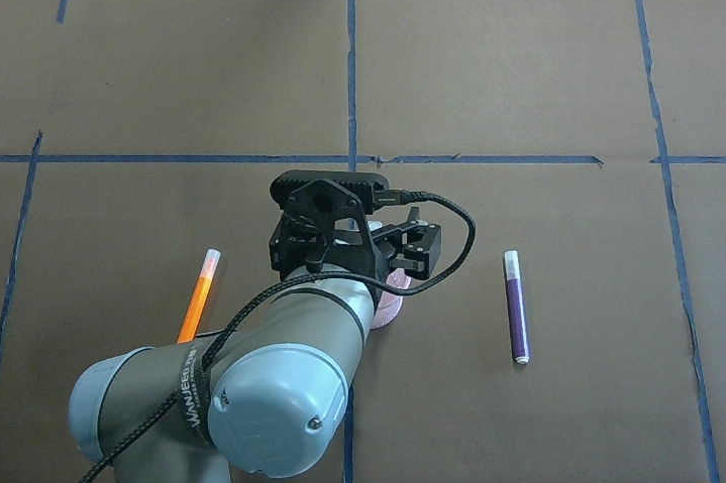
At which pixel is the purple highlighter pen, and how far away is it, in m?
(512, 259), 0.852 m
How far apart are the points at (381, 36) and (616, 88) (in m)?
0.323
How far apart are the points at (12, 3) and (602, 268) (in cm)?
86.4
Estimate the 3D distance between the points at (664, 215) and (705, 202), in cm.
5.9
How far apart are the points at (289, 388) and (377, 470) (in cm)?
40.4
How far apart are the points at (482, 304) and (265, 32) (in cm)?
47.1
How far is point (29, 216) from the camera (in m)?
0.862
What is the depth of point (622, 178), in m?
0.893
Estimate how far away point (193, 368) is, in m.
0.444
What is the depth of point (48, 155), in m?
0.895
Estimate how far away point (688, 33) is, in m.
0.972
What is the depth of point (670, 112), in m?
0.926
